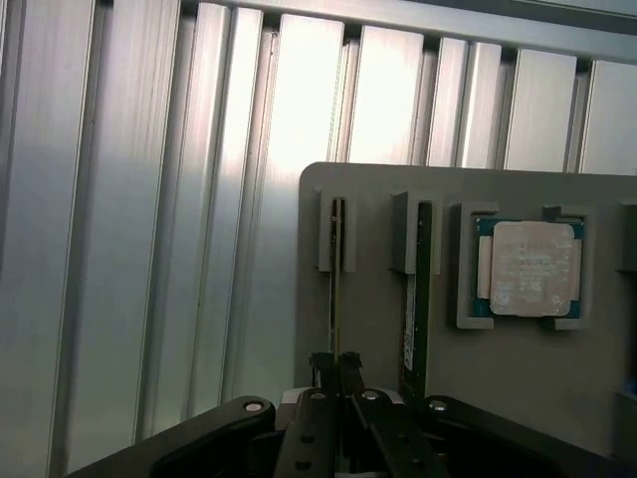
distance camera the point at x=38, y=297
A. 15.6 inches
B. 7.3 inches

B.

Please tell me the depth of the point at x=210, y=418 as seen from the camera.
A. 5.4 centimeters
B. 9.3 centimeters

B.

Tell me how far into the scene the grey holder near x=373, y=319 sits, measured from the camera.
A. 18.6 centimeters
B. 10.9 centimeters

A.

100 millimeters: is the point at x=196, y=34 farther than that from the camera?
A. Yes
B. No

A.

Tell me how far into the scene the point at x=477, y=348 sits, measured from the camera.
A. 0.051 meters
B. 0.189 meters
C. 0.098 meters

B.

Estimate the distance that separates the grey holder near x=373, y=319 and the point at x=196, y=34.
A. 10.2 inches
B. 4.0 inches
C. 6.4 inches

C.

